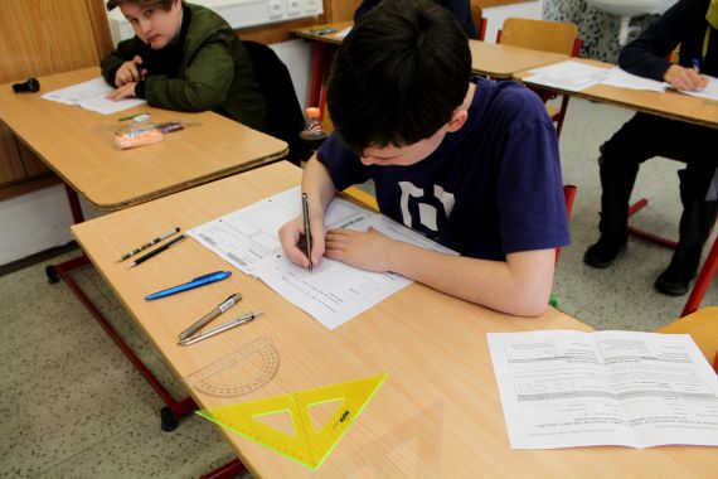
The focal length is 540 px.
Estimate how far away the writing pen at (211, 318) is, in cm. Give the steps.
Edges: (177, 342), (240, 293)
Actual size across the view ≈ 12.5 cm
Apparent size = √((240 - 177)² + (342 - 293)²) = 80 px
Depth = focal length × actual size / apparent size = 540 × 12.5 / 80 = 84.4 cm
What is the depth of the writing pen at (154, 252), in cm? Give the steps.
Edges: (128, 266), (185, 235)
Actual size across the view ≈ 12.4 cm
Apparent size = √((185 - 128)² + (266 - 235)²) = 65 px
Depth = focal length × actual size / apparent size = 540 × 12.4 / 65 = 103.0 cm
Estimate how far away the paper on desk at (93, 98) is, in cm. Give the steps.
Edges: (41, 96), (144, 103)
Actual size across the view ≈ 37.1 cm
Apparent size = √((144 - 41)² + (103 - 96)²) = 103 px
Depth = focal length × actual size / apparent size = 540 × 37.1 / 103 = 194.5 cm
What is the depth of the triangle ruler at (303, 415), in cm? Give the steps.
Edges: (197, 414), (386, 375)
Actual size across the view ≈ 24.1 cm
Apparent size = √((386 - 197)² + (414 - 375)²) = 193 px
Depth = focal length × actual size / apparent size = 540 × 24.1 / 193 = 67.4 cm
